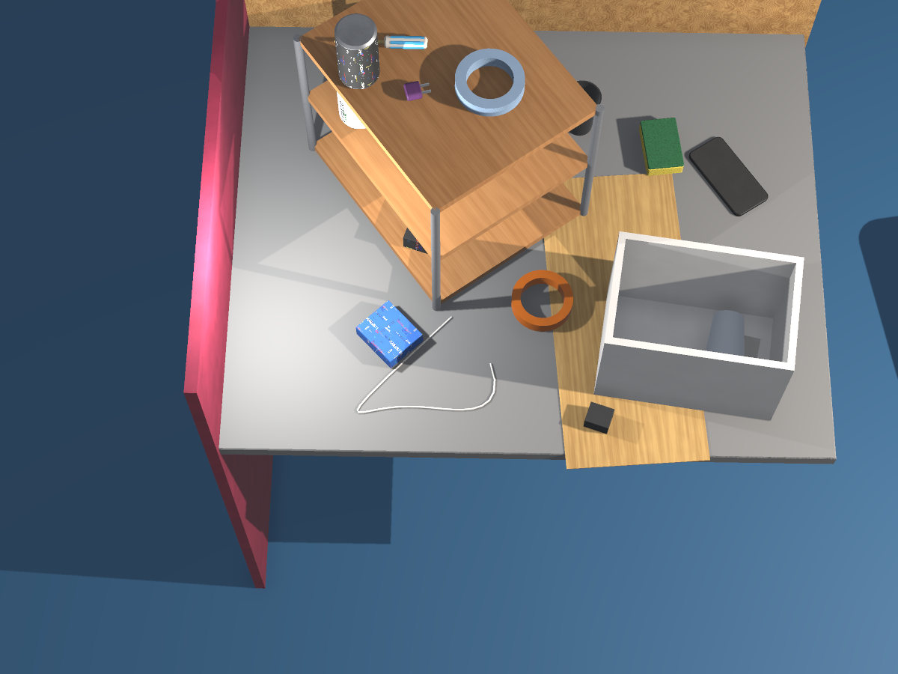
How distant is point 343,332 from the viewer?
3026 millimetres

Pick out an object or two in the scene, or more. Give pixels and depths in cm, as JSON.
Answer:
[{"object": "block", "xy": [599, 417], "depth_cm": 293.2}]

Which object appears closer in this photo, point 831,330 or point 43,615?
point 43,615

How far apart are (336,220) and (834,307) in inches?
53.84

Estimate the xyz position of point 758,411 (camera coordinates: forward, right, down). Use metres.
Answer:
(2.932, 0.516, 0.124)

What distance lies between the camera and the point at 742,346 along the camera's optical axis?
9.686 ft

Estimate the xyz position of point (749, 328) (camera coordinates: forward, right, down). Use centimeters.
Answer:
(302.5, 51.7, -1.5)

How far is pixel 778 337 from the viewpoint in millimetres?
2921

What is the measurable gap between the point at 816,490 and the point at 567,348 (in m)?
1.020

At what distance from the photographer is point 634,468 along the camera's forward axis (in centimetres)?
380.5

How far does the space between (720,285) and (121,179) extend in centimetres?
168.7

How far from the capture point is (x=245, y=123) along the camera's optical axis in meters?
3.191

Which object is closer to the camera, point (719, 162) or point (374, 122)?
point (374, 122)

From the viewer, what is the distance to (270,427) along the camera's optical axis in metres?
2.957

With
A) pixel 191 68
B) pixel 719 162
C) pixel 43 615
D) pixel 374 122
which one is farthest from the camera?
pixel 191 68

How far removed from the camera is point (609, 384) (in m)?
2.928

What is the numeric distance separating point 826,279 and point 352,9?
1564 millimetres

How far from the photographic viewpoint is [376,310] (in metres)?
3.011
